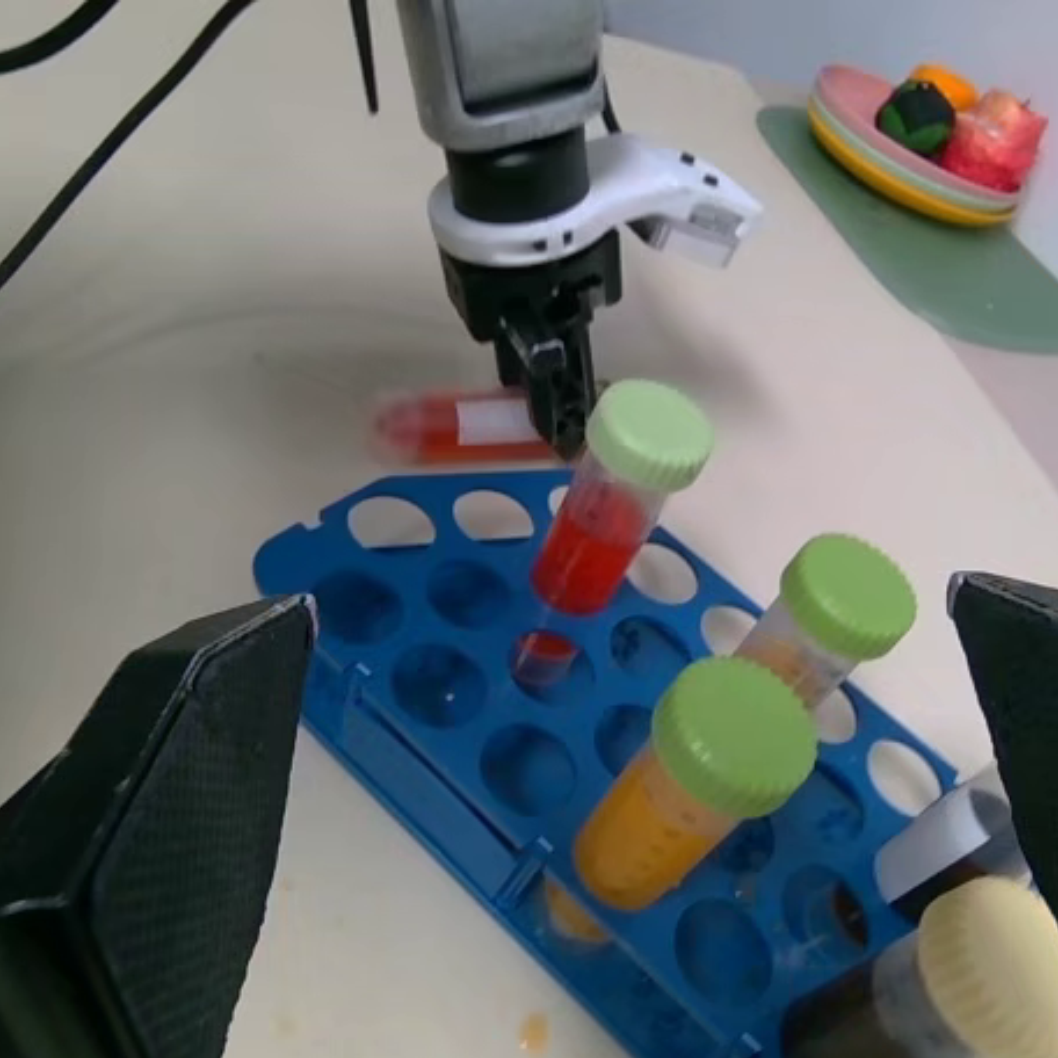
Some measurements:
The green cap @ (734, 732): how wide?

3.3 centimeters

